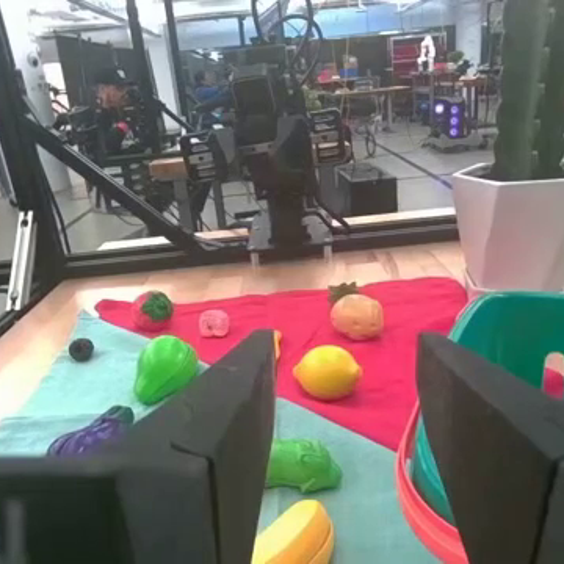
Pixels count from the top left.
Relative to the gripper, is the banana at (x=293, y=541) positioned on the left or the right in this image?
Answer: left
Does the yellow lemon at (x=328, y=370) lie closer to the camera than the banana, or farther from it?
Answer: farther
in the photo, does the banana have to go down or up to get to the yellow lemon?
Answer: up
